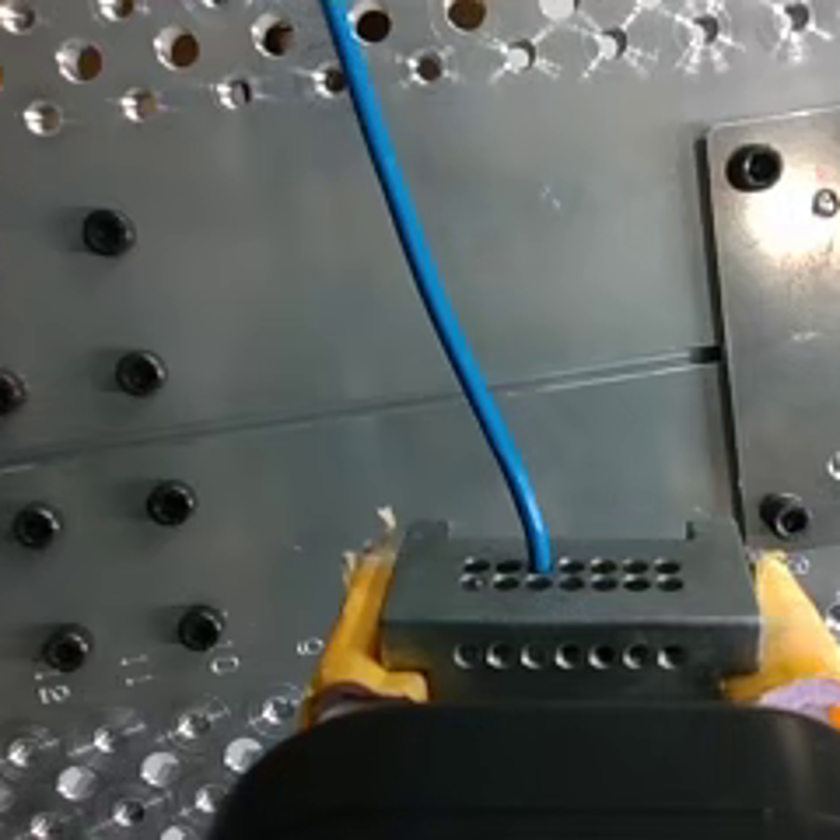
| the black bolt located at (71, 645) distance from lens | 0.243 m |
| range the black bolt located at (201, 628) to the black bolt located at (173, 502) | 0.031 m |
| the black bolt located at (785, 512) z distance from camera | 0.249 m |
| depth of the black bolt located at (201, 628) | 0.247 m |
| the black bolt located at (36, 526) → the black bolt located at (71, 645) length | 0.029 m |
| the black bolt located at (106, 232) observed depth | 0.224 m |
